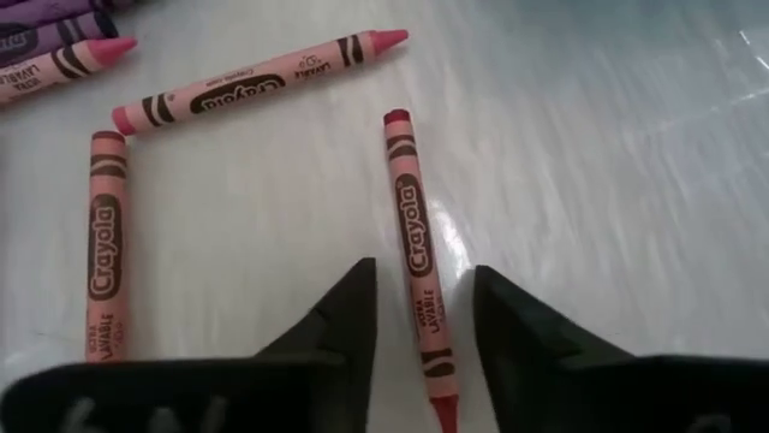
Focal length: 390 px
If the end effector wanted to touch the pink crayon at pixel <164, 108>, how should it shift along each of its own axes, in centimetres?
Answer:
left 7.5 centimetres / up 4.6 centimetres / forward 1.7 centimetres
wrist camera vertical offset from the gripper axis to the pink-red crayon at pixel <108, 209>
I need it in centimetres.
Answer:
up 2.1 centimetres
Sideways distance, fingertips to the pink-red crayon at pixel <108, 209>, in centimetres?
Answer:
left 8.7 centimetres
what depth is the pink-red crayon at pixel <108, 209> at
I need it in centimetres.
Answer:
about 10.5 centimetres
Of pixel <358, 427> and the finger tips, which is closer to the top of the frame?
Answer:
the finger tips
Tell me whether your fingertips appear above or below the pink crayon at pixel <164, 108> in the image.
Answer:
below
